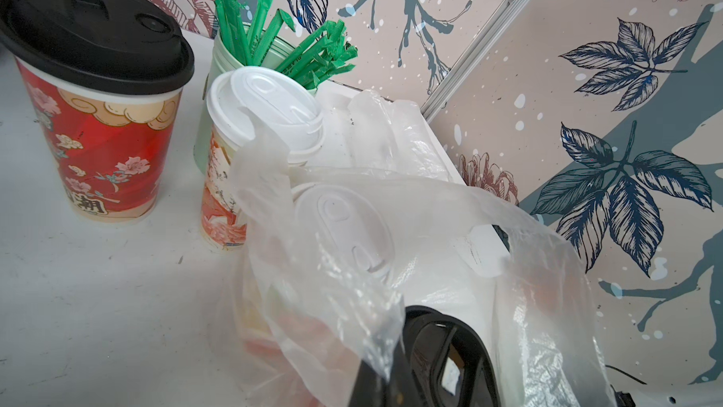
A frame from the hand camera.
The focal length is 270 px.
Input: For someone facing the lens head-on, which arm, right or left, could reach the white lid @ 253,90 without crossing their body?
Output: right
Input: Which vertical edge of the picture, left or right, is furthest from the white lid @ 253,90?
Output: right
